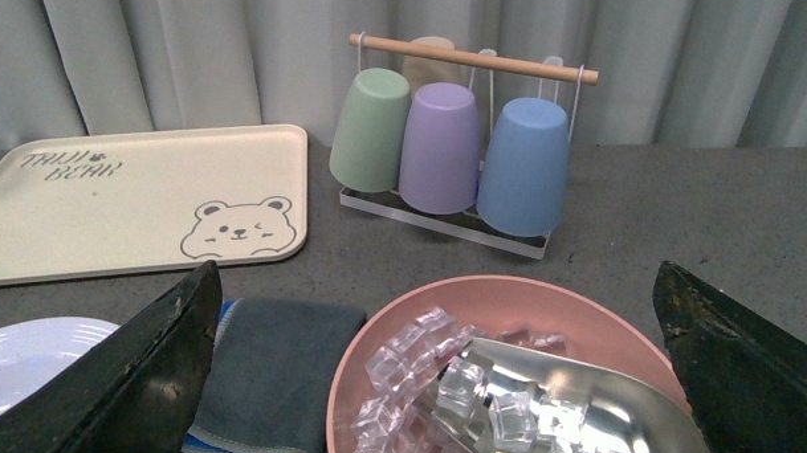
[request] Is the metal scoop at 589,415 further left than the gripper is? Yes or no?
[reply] No.
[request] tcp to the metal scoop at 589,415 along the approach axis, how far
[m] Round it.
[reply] 0.10 m.
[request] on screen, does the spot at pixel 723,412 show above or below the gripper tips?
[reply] Below.
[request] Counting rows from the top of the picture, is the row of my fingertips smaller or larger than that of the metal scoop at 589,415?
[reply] Smaller.
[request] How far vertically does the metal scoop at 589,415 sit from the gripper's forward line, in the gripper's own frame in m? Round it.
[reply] 0.20 m down.
